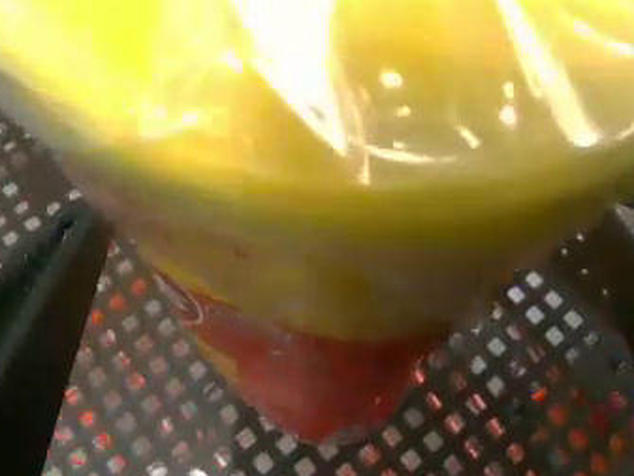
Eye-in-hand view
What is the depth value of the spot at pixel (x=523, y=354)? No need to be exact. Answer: 24 cm
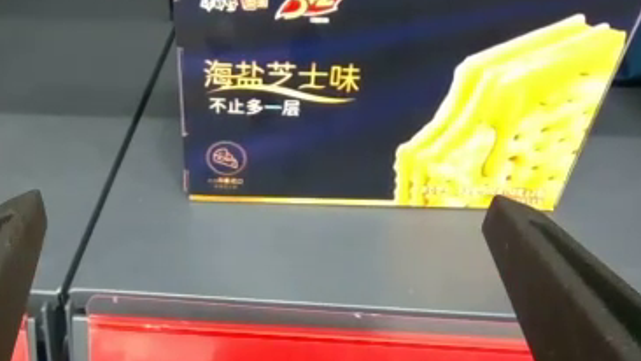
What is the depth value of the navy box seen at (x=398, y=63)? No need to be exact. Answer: 23 cm
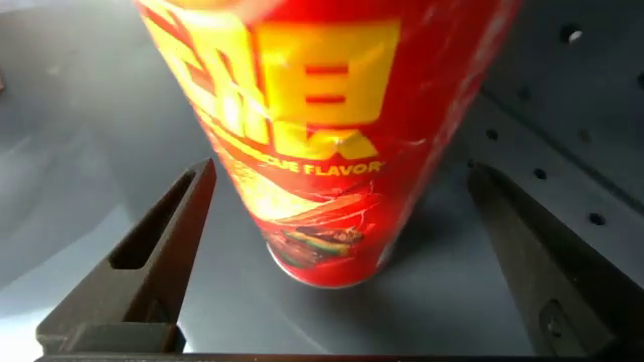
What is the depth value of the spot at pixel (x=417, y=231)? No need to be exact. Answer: 18 cm
